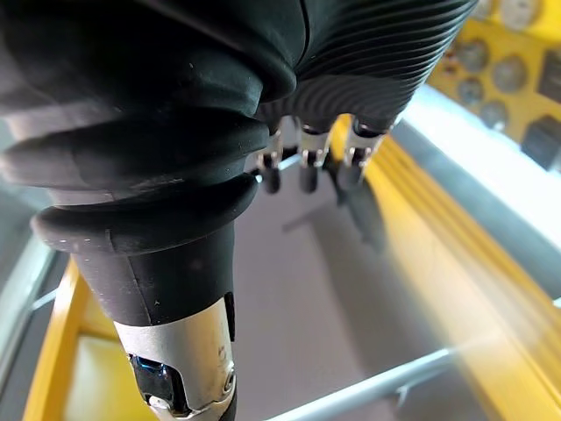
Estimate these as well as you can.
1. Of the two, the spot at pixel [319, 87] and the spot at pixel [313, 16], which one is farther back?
I'd go with the spot at pixel [319, 87].
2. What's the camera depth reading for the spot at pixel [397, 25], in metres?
It's roughly 0.069 m from the lens.
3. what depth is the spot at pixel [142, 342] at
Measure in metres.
I'd estimate 0.071 m.
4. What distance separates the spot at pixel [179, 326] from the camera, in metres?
It's about 0.070 m away.
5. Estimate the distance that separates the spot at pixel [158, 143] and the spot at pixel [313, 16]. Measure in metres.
Looks like 0.048 m.
